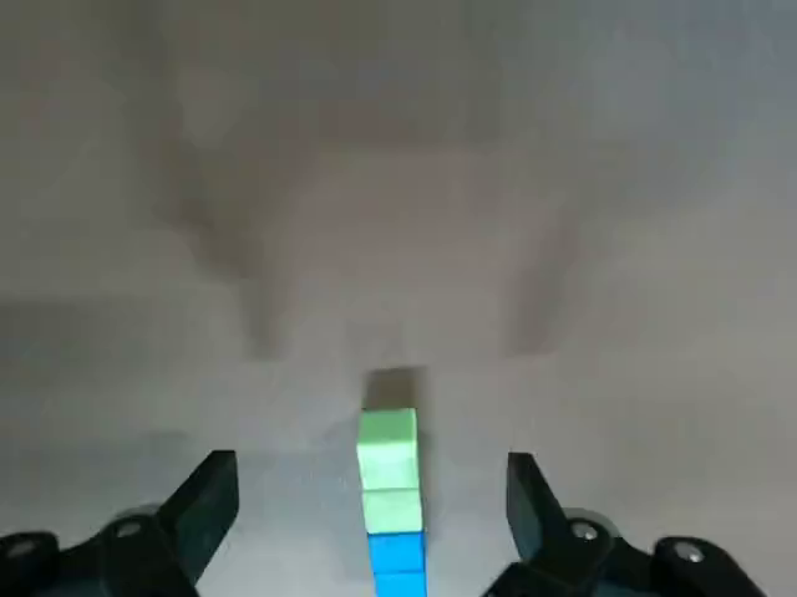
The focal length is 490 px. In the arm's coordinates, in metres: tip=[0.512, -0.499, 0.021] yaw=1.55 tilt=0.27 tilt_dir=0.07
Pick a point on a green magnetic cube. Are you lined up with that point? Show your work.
Green magnetic cube: at (387, 445)
Spot straight below the gripper: (375, 452)
Offset right in the image ≈ 0.004 m
Offset up in the image ≈ 0.002 m
Image right, in the arm's axes = (cos(yaw), sin(yaw)) = (cos(1.55), sin(1.55)) = (0.021, 1.000)
Image up, in the arm's axes = (-sin(yaw), cos(yaw)) = (-1.000, 0.021)
Move = offset right × image right + offset up × image up = 0.004 × (0.021, 1.000) + 0.002 × (-1.000, 0.021) = (-0.002, 0.004) m
Goal = tip + move = (0.512, -0.499) + (-0.002, 0.004) = (0.510, -0.495) m
Length of the move = √((-0.002)² + 0.004²) = 0.004 m
Lined up (within 0.02 m)? 0.004 < 0.02, so yes
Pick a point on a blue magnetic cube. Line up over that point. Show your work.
Blue magnetic cube: at (399, 557)
Spot straight below the gripper: (375, 452)
Offset right in the image ≈ 0.007 m
Offset up in the image ≈ -0.048 m
Image right, in the arm's axes = (cos(yaw), sin(yaw)) = (cos(1.55), sin(1.55)) = (0.021, 1.000)
Image up, in the arm's axes = (-sin(yaw), cos(yaw)) = (-1.000, 0.021)
Move = offset right × image right + offset up × image up = 0.007 × (0.021, 1.000) + (-0.048) × (-1.000, 0.021) = (0.048, 0.006) m
Goal = tip + move = (0.512, -0.499) + (0.048, 0.006) = (0.560, -0.493) m
Length of the move = √(0.048² + 0.006²) = 0.048 m
Lined up before moving (within 0.02 m)? 0.048 ≥ 0.02, so no
